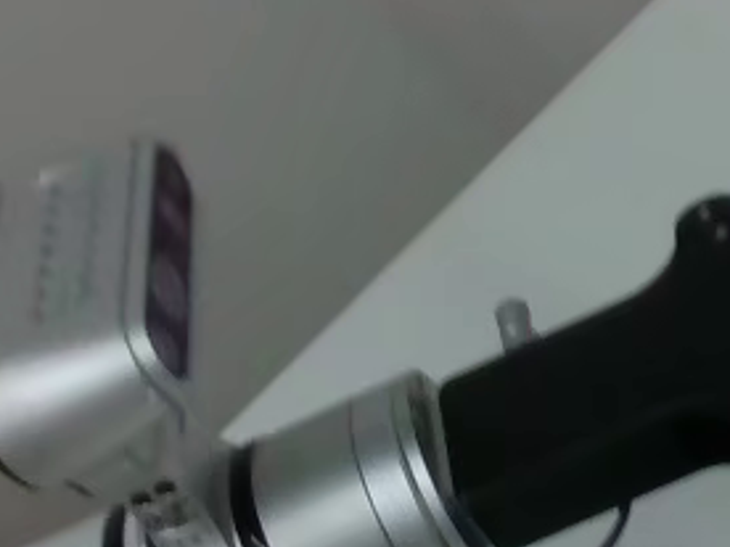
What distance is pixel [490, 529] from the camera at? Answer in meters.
I'd estimate 0.391 meters.

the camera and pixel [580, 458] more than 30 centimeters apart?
yep

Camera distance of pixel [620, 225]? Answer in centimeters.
Looks like 71.4 centimeters.

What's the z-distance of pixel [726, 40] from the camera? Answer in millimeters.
The depth is 760 millimeters.

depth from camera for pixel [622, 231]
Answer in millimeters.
Its depth is about 712 millimeters.

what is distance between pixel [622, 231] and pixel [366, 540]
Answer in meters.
I get 0.351 meters.

